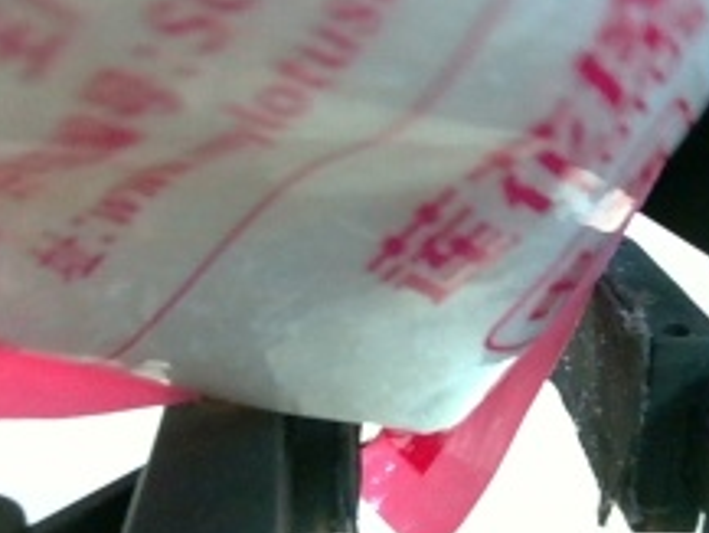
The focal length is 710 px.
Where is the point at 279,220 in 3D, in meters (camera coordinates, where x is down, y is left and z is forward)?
(-0.004, 0.006, 0.062)

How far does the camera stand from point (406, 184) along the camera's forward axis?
0.061m

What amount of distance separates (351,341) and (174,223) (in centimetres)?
2.1

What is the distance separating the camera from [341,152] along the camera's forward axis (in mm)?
60

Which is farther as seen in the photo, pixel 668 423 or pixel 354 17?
pixel 668 423

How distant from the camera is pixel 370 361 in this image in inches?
2.83

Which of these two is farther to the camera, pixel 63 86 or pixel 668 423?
pixel 668 423

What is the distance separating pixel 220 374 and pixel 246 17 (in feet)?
0.113

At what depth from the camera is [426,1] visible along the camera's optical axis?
55mm

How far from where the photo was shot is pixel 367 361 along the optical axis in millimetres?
72

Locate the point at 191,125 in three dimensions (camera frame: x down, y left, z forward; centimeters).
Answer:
(-1.1, 1.3, 5.7)

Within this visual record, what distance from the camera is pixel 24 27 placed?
0.171ft

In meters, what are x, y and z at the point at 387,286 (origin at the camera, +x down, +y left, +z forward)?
(0.002, -0.003, 0.067)

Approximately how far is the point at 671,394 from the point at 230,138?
5.3 cm

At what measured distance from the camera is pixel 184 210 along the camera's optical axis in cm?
6.1

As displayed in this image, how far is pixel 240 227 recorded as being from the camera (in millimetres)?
62

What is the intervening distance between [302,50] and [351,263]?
0.020 meters

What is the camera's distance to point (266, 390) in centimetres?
7.2
